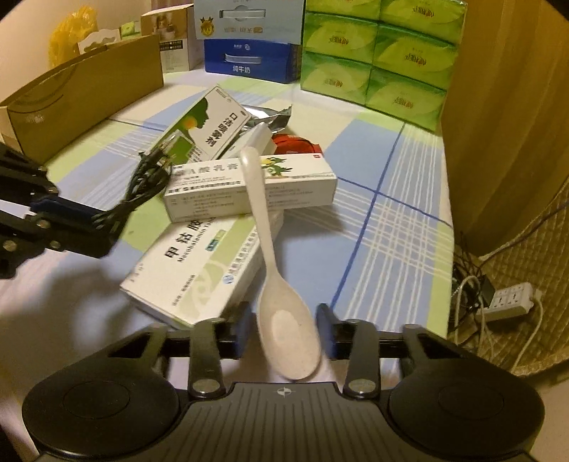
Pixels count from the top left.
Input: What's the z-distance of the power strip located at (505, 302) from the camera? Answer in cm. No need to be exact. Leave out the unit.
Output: 43
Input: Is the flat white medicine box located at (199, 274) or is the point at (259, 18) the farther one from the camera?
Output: point at (259, 18)
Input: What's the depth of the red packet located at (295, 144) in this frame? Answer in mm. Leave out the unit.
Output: 277
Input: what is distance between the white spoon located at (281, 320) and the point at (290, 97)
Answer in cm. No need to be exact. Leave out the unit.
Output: 41
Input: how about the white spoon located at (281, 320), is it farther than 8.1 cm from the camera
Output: Yes
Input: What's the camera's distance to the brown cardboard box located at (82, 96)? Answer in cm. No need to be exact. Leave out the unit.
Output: 30
